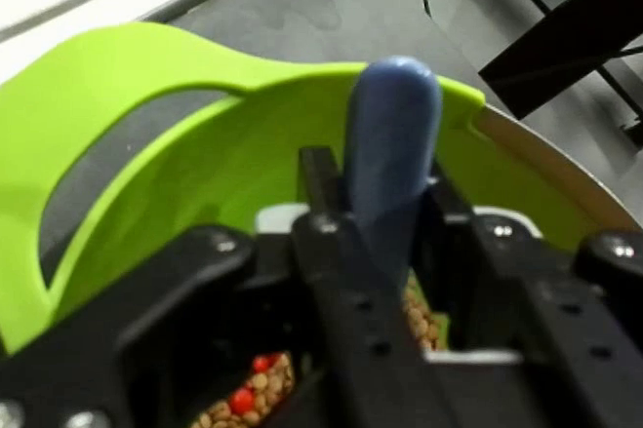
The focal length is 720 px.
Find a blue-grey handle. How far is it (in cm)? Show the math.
Position in the image: (397, 97)
Opposite edges: (344, 165), (426, 179)
Size in the image = sqrt((426 - 344)^2 + (179 - 165)^2) = 83 px
Real size: about 1.7 cm
Depth = focal length * real size / size in the image = 720 * 1.7 / 83 = 14.7 cm
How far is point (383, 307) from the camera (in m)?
0.097
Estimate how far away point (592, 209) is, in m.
0.217
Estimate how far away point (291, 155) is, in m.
0.226
